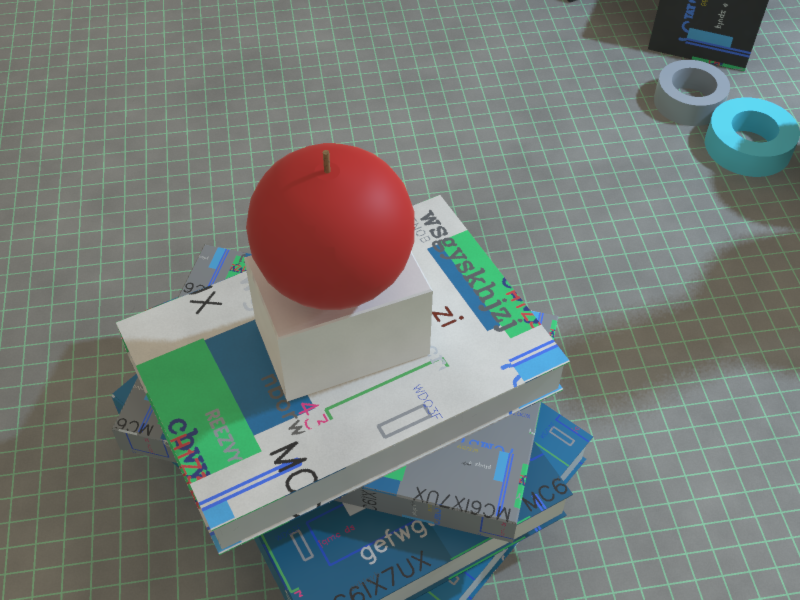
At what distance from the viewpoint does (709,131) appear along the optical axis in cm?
69.6

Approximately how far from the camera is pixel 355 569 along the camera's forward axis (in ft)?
1.515

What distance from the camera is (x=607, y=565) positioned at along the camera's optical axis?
0.515 metres

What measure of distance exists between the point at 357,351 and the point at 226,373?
6.6 cm

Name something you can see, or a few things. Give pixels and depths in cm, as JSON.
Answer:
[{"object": "book", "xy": [347, 425], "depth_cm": 45.6}]

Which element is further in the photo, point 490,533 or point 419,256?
point 419,256

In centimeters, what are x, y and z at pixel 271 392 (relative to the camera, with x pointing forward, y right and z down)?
(46.6, -5.9, 4.3)

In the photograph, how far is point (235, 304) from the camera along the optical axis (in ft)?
1.633

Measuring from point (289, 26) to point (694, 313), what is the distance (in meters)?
0.387

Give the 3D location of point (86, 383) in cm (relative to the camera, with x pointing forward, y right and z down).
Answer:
(58.2, -18.1, 4.8)

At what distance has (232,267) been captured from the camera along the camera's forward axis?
54.5cm

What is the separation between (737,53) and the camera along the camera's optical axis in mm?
745

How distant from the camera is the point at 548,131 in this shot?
714 mm

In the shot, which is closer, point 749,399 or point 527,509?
point 527,509

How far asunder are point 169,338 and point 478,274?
0.512 ft

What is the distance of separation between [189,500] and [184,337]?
0.103 m

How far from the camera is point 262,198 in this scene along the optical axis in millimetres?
399
